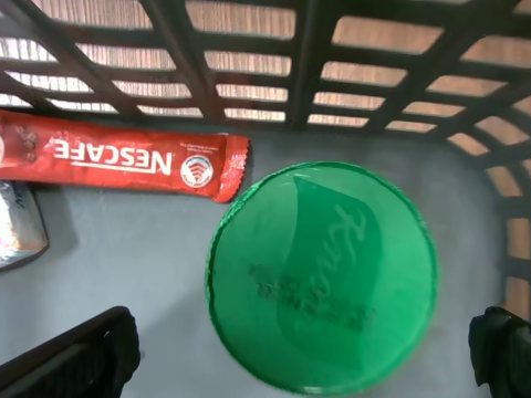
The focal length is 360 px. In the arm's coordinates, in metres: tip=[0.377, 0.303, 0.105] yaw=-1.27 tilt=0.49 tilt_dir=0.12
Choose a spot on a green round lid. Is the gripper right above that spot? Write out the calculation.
Green round lid: pixel (322, 275)
Spot straight below the gripper: (304, 322)
Gap right in the image ≈ 0.005 m
Gap up in the image ≈ 0.012 m
Image right, in the arm's axes = (cos(yaw), sin(yaw)) = (cos(-1.27), sin(-1.27)) = (0.296, -0.955)
Image up, in the arm's axes = (-sin(yaw), cos(yaw)) = (0.955, 0.296)
Move = gap right × image right + gap up × image up = 0.005 × (0.296, -0.955) + 0.012 × (0.955, 0.296) = (0.013, -0.001) m
Target = tip + move = (0.377, 0.303) + (0.013, -0.001) = (0.390, 0.302) m
Length of the move = √(0.013² + (-0.001)²) = 0.013 m
Lined up (within 0.02 m)? 0.013 < 0.02, so yes
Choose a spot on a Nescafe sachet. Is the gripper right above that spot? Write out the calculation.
Nescafe sachet: pixel (99, 155)
Spot straight below the gripper: (304, 322)
Gap right in the image ≈ -0.083 m
Gap up in the image ≈ 0.052 m
Image right, in the arm's axes = (cos(yaw), sin(yaw)) = (cos(-1.27), sin(-1.27)) = (0.296, -0.955)
Image up, in the arm's axes = (-sin(yaw), cos(yaw)) = (0.955, 0.296)
Move = gap right × image right + gap up × image up = -0.083 × (0.296, -0.955) + 0.052 × (0.955, 0.296) = (0.025, 0.095) m
Target = tip + move = (0.377, 0.303) + (0.025, 0.095) = (0.402, 0.398) m
Length of the move = √(0.025² + 0.095²) = 0.098 m
Lined up (within 0.02 m)? 0.098 ≥ 0.02, so no
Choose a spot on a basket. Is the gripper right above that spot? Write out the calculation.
Basket: pixel (320, 55)
Spot straight below the gripper: (304, 322)
Gap right in the image ≈ 0.003 m
Gap up in the image ≈ 0.075 m
Image right, in the arm's axes = (cos(yaw), sin(yaw)) = (cos(-1.27), sin(-1.27)) = (0.296, -0.955)
Image up, in the arm's axes = (-sin(yaw), cos(yaw)) = (0.955, 0.296)
Move = gap right × image right + gap up × image up = 0.003 × (0.296, -0.955) + 0.075 × (0.955, 0.296) = (0.073, 0.019) m
Target = tip + move = (0.377, 0.303) + (0.073, 0.019) = (0.450, 0.322) m
Length of the move = √(0.073² + 0.019²) = 0.075 m
Lined up (within 0.02 m)? 0.075 ≥ 0.02, so no
